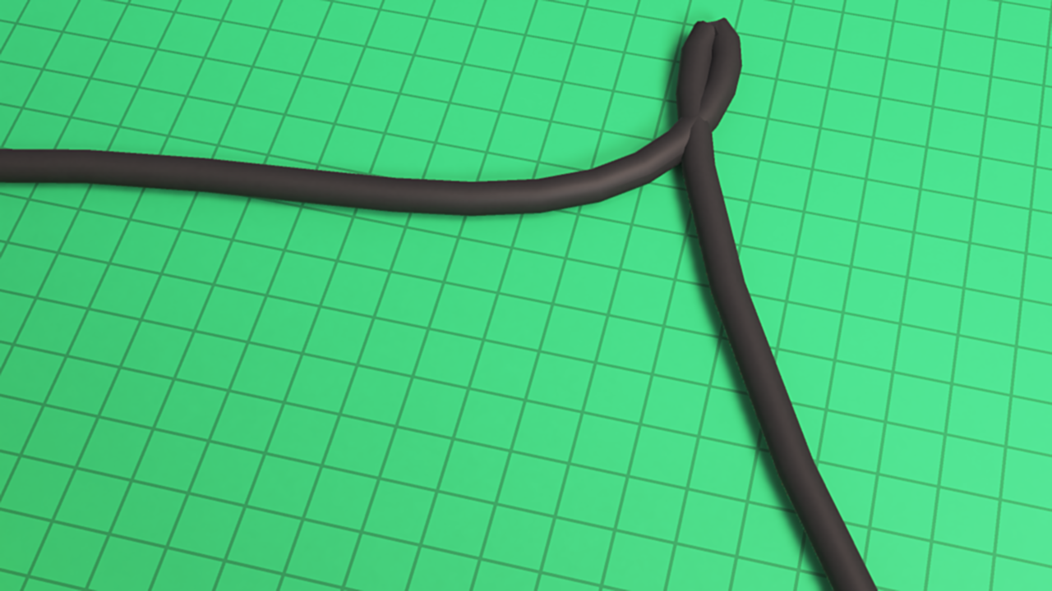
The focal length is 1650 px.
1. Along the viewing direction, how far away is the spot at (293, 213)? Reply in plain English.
As far as I can tell, the spot at (293, 213) is 286 mm from the camera.
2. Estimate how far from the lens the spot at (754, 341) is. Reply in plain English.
The distance between the lens and the spot at (754, 341) is 264 mm.
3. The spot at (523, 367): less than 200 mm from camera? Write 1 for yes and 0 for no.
0
